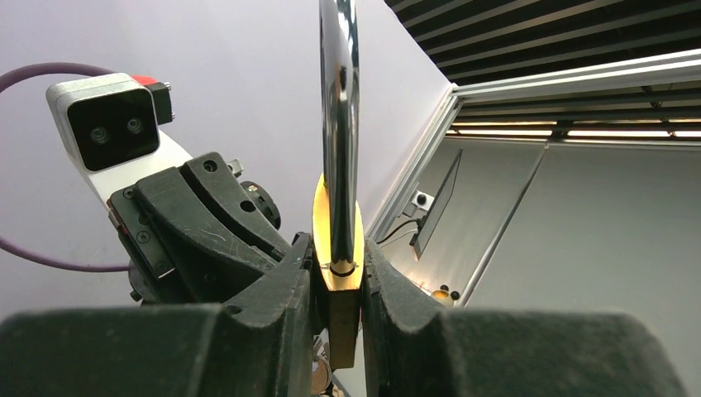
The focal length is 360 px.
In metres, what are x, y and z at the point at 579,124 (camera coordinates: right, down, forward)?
(1.915, -0.629, 2.870)

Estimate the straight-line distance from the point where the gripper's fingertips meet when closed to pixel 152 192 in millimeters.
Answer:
100

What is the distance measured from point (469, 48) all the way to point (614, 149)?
1.35 m

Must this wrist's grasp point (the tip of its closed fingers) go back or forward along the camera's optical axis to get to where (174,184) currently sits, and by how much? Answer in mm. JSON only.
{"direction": "forward", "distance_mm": 36}

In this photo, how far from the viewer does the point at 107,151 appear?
0.19 meters

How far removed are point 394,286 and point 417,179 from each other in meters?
0.81

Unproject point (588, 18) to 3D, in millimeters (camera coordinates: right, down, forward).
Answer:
(1375, -1029, 1979)

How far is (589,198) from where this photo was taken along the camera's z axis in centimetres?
263.9

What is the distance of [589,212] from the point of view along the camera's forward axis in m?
2.59

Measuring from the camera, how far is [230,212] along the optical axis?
0.19 m

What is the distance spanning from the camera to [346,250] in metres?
0.11

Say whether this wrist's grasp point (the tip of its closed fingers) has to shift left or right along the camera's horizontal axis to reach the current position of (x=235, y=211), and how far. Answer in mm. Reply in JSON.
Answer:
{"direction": "left", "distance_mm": 55}

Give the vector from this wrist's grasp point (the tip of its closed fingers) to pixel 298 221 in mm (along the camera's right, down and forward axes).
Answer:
(-96, 24, 631)

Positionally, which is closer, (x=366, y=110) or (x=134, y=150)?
(x=134, y=150)

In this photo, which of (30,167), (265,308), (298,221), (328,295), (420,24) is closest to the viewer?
(265,308)

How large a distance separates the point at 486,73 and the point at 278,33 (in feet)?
8.74

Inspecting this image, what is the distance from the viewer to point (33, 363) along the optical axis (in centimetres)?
3.1

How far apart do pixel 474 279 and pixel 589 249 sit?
87.9 centimetres

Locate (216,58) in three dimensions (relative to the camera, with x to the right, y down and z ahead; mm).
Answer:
(-227, -257, 635)

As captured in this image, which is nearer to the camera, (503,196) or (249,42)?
(249,42)

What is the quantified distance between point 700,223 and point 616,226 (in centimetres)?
40.8

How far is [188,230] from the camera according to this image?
17.2cm

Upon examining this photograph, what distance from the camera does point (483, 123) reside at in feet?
12.19

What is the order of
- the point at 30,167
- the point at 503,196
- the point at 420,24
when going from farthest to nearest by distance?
the point at 503,196, the point at 420,24, the point at 30,167

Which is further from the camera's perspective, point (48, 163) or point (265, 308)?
point (48, 163)

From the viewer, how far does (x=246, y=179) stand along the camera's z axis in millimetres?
711

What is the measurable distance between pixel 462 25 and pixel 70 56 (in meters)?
2.52
